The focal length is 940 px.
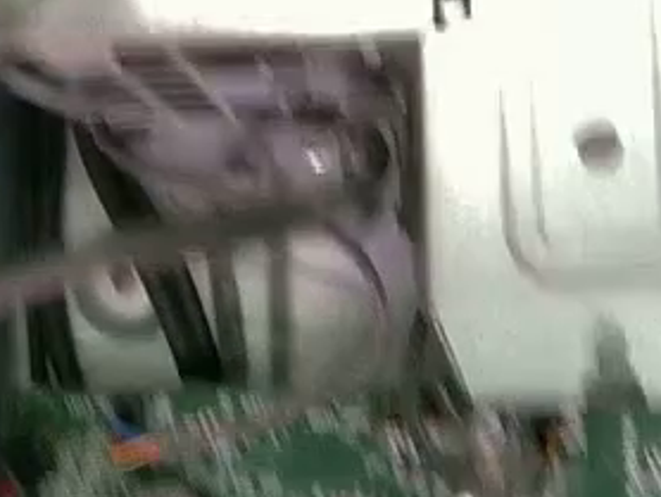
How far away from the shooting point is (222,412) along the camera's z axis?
204 mm

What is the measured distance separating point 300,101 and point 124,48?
39 mm

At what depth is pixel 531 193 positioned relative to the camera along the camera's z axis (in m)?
0.122

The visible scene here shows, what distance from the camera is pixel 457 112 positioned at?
123 millimetres

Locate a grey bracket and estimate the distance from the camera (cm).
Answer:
(602, 177), 12.1 cm

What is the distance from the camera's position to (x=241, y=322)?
0.717 ft

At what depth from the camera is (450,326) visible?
0.123m

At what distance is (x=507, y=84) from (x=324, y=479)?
10.9 centimetres

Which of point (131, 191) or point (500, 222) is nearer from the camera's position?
point (500, 222)

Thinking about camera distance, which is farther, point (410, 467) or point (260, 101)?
point (410, 467)

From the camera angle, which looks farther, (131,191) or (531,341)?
(131,191)

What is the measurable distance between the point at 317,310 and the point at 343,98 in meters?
0.072

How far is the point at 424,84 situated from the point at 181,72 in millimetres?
41

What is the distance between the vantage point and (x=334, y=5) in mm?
124

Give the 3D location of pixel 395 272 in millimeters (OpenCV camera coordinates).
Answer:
(15, 5, 216)

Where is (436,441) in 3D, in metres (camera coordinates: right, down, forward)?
(0.022, 0.040, 0.203)

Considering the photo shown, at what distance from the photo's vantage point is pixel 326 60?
0.451ft

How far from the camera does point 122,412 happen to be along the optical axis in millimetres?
205
